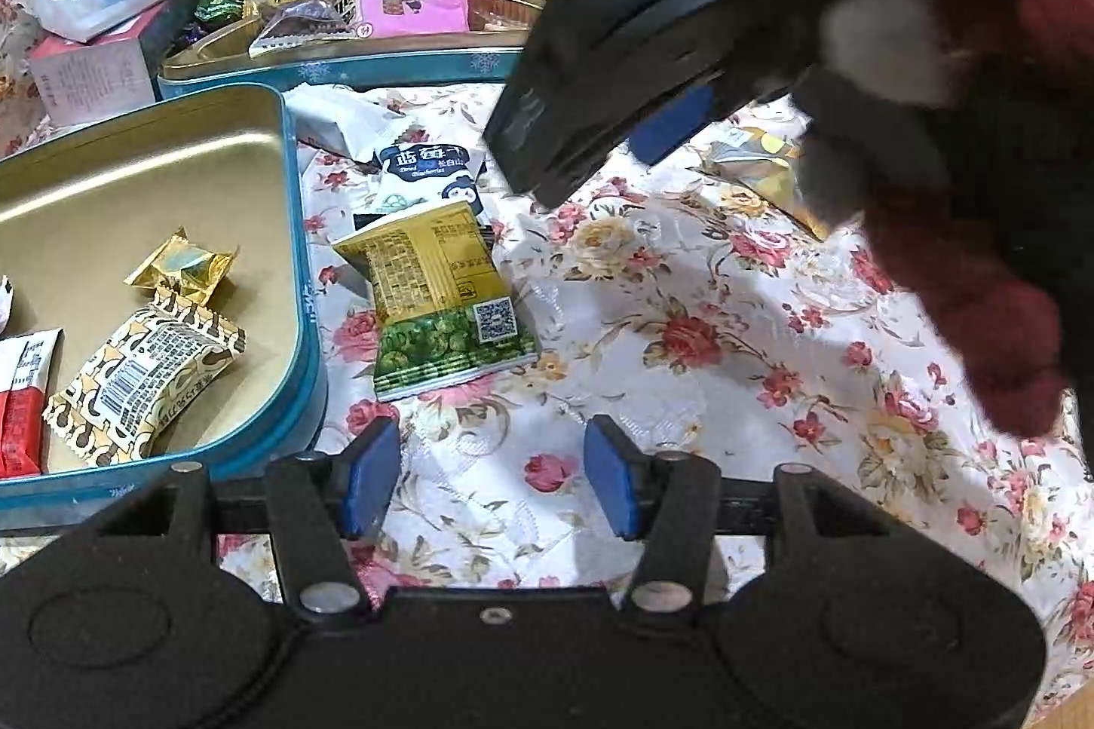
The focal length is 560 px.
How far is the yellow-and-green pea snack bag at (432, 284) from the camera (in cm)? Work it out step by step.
Real size ≈ 6.0 cm
Endpoints: (413, 214), (460, 382)
Size in the image = sqrt((460 - 413)^2 + (382 - 214)^2) = 174 px
Depth = focal length * real size / size in the image = 560 * 6.0 / 174 = 19.3 cm
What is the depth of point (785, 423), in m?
0.163
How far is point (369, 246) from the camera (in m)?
0.182
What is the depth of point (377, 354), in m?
0.171
